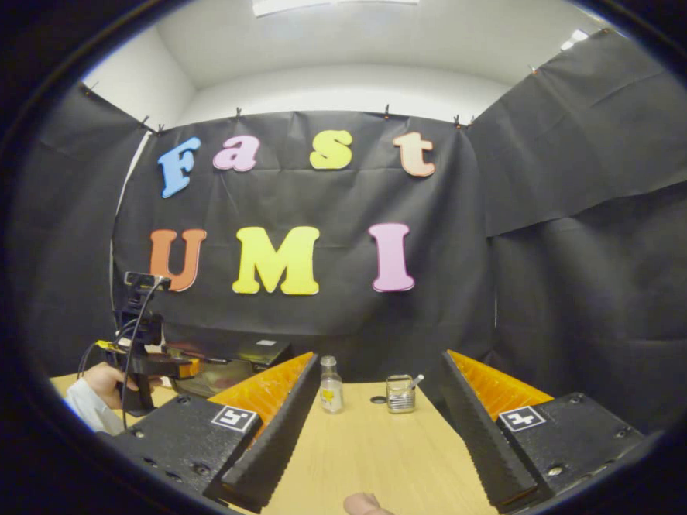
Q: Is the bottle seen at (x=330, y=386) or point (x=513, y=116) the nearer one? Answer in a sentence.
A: Out of the bottle seen at (x=330, y=386) and point (x=513, y=116), closest to the camera is the bottle seen at (x=330, y=386).
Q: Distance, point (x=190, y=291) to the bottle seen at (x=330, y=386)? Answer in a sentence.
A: Going straight from point (x=190, y=291) to the bottle seen at (x=330, y=386) covers 0.774 m.
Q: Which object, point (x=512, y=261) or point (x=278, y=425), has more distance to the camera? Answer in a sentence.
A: Between point (x=278, y=425) and point (x=512, y=261), the one that lies farther from the camera is point (x=512, y=261).
